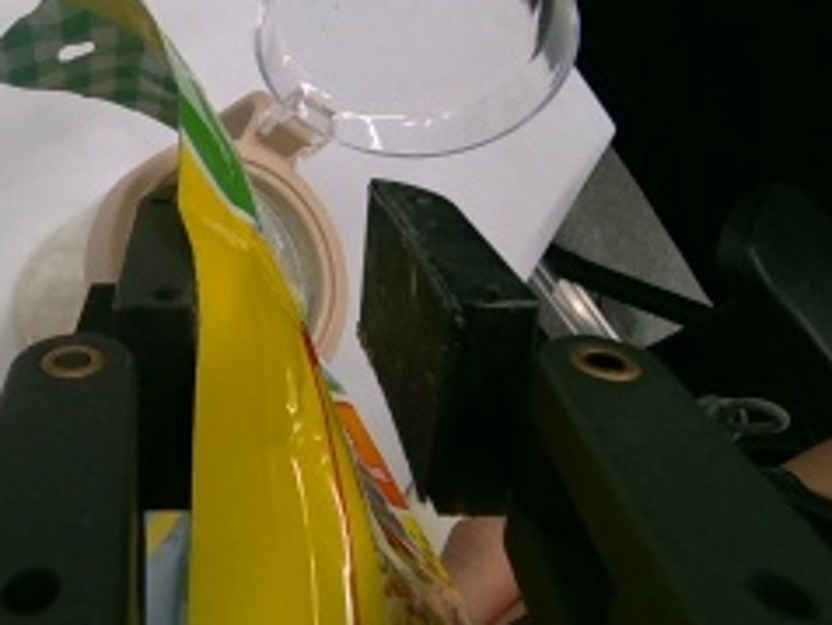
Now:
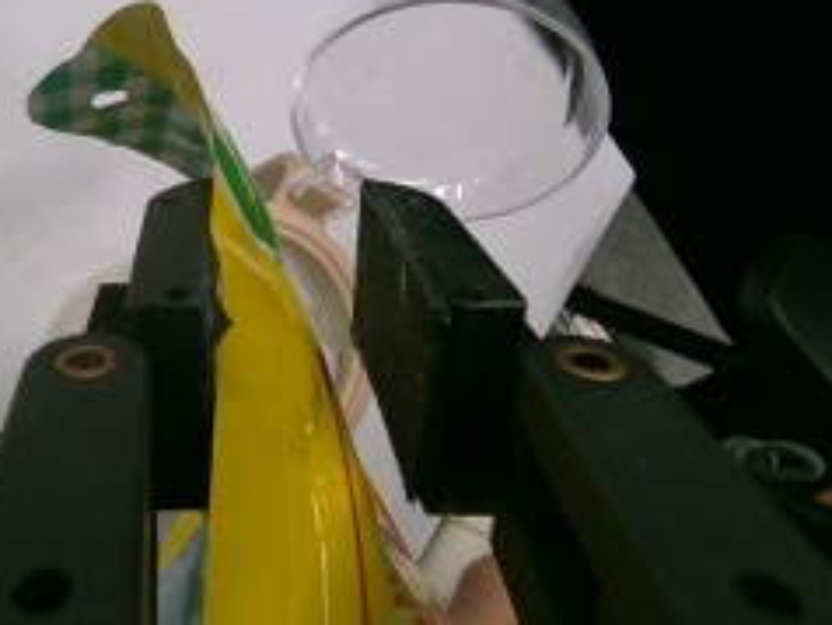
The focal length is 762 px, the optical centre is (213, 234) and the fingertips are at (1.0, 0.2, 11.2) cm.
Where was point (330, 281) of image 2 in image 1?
[298, 218]
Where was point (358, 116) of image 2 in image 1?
[322, 45]
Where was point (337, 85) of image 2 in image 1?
[300, 12]
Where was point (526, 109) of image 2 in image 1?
[492, 39]
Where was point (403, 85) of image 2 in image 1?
[369, 13]
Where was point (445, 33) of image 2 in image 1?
out of view
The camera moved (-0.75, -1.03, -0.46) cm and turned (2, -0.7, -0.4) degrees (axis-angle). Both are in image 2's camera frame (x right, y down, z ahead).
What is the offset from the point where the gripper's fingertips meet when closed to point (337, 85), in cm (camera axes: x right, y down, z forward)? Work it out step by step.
In image 1: (300, 12)
Lens distortion: small
Corrected for the turn = (300, 12) rotated by (-2, 0.7, 0.4) degrees = (310, 41)
Parallax in y = 41 - 85 = -44 px
Pixels from centre = 41 - 234 = -193 px
Depth = (focal length * move down - pixels from centre * move ahead) / parallax = (762 * (-1.03) - (-193) * (-0.46)) / (-44) = (-784.86 - 88.78) / (-44) = -873.64 / (-44) = 19.9 cm
Right of the camera = (x - centre x) * depth / focal length = (337 - 213) * 19.9 / 762 = 3.2 cm
Down from the camera = (y - centre y) * depth / focal length = (85 - 234) * 19.9 / 762 = -3.9 cm
From the fingertips = (right, down, depth) - fingertips = (3.2, -3.9, 19.9) - (1.0, 0.2, 11.2) = (2.2, -4.1, 8.7) cm
Between the fingers? no
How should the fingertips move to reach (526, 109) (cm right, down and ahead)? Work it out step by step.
In image 1: (492, 39)
Lens distortion: small
Corrected for the turn = (492, 39) rotated by (-2, 0.7, 0.4) degrees = (502, 68)
Parallax in y = 68 - 109 = -41 px
Pixels from centre = 68 - 234 = -166 px
Depth = (focal length * move down - pixels from centre * move ahead) / parallax = (762 * (-1.03) - (-166) * (-0.46)) / (-41) = (-784.86 - 76.36) / (-41) = -861.22 / (-41) = 21.0 cm
Right of the camera = (x - centre x) * depth / focal length = (526 - 213) * 21.0 / 762 = 8.6 cm
Down from the camera = (y - centre y) * depth / focal length = (109 - 234) * 21.0 / 762 = -3.4 cm
From the fingertips = (right, down, depth) - fingertips = (8.6, -3.4, 21.0) - (1.0, 0.2, 11.2) = (7.6, -3.6, 9.8) cm
Between the fingers? no
